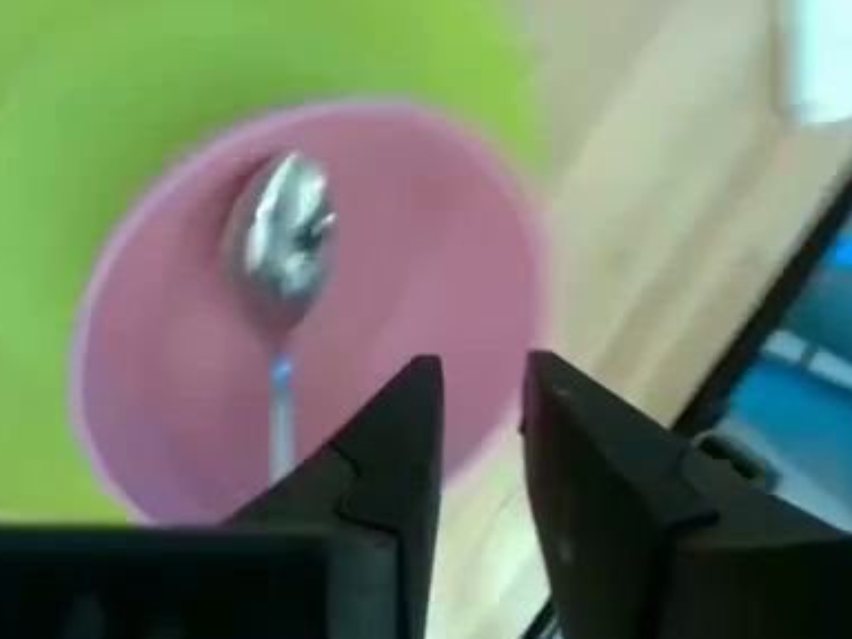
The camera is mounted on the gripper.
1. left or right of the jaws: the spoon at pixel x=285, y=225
Left
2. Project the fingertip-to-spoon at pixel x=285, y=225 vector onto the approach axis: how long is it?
14 centimetres
